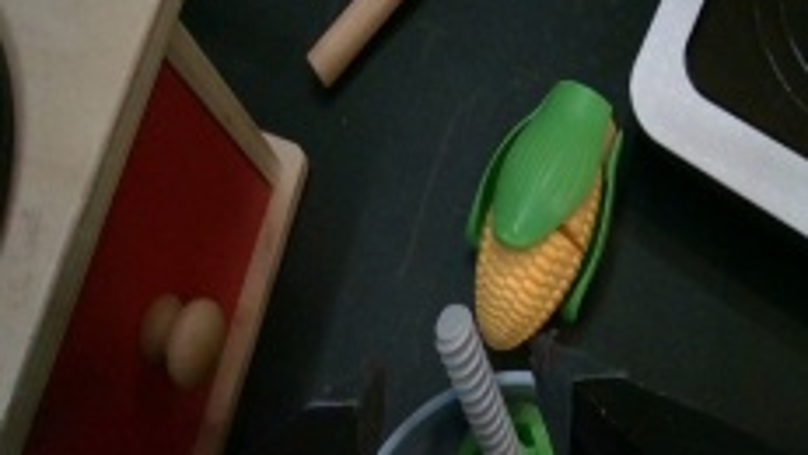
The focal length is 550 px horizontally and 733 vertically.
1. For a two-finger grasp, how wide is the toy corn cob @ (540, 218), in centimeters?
5.3 cm
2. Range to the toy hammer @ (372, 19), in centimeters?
25.9 cm
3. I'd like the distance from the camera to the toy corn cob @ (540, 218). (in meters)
0.202 m
